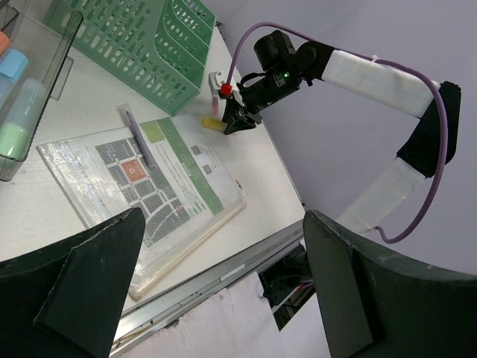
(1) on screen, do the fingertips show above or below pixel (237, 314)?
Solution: The fingertips appear above pixel (237, 314) in the photo.
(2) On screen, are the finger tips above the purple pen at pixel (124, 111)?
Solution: No.
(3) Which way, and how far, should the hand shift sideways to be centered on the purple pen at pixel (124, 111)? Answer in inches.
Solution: 7.3in to the left or so.
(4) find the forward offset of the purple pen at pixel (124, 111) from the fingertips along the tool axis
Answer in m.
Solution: Approximately 0.333m.
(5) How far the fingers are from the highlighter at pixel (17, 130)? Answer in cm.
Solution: Estimated at 24.2cm.
